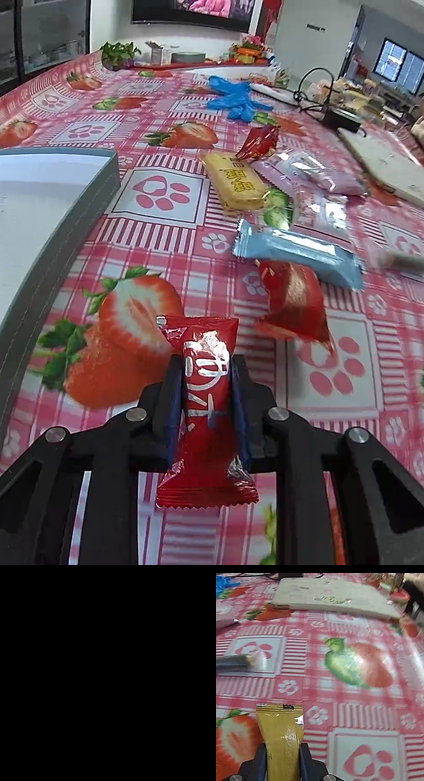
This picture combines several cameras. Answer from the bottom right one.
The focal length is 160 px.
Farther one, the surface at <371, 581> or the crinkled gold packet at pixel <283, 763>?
The surface at <371, 581> is farther.
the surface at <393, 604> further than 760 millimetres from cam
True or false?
false
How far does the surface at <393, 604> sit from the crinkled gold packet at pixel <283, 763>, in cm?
Best guess: 39.0 centimetres.
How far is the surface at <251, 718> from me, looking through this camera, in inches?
The surface at <251, 718> sits about 5.1 inches away.
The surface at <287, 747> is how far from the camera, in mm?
The surface at <287, 747> sits about 101 millimetres away.
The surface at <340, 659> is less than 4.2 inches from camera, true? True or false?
false
